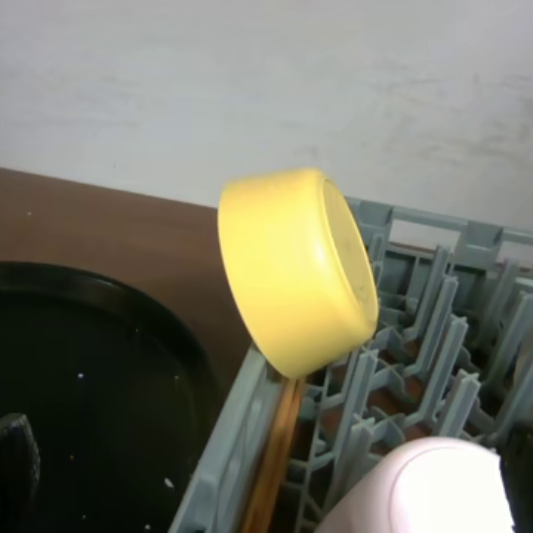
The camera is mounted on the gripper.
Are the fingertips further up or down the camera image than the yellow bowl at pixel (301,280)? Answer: down
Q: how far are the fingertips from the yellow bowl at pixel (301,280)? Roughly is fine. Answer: 11 cm
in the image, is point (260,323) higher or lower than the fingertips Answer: higher
